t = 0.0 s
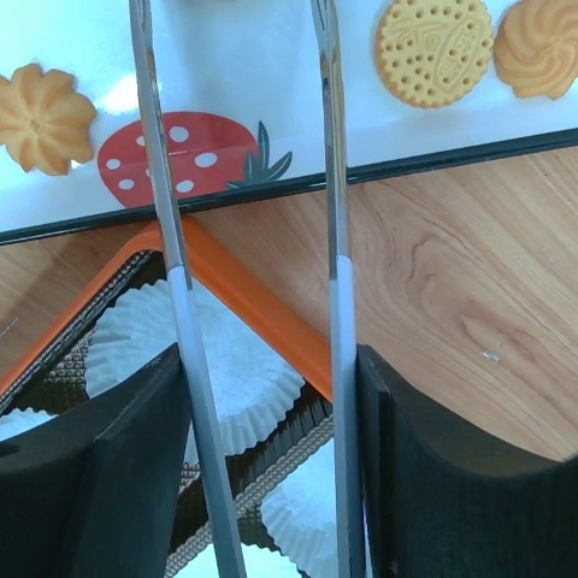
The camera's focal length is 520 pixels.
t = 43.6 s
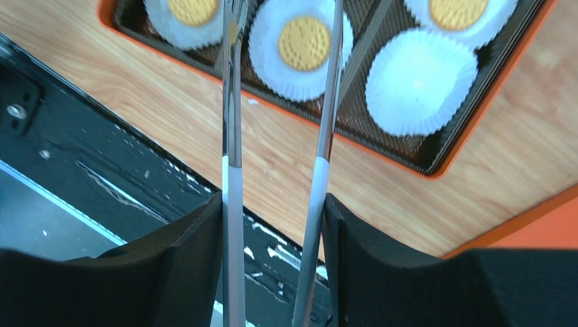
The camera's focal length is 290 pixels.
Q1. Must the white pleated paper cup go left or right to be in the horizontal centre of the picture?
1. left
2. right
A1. 1. left

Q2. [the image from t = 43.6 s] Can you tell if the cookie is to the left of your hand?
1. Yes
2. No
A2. 2. No

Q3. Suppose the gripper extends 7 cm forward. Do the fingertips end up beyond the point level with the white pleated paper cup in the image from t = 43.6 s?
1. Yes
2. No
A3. 2. No

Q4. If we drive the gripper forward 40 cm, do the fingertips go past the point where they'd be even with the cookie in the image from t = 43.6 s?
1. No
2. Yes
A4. 2. Yes

